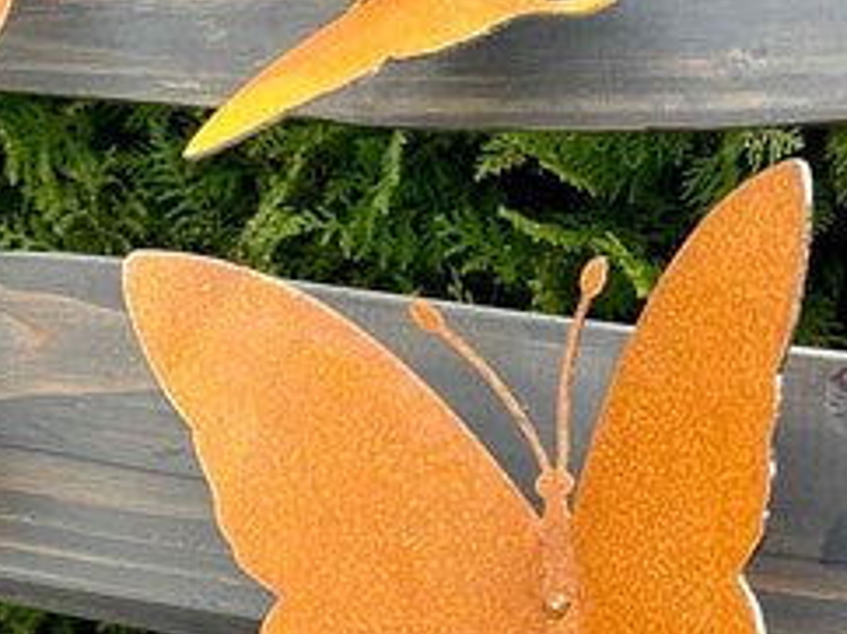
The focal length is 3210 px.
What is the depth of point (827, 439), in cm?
80.6
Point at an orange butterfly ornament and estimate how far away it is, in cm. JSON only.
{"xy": [502, 576], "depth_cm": 76.9}
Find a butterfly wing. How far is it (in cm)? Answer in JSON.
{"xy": [694, 555], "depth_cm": 72.2}
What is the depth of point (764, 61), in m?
0.816
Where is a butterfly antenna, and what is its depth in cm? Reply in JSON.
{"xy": [484, 376], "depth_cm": 80.1}
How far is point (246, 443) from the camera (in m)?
0.781
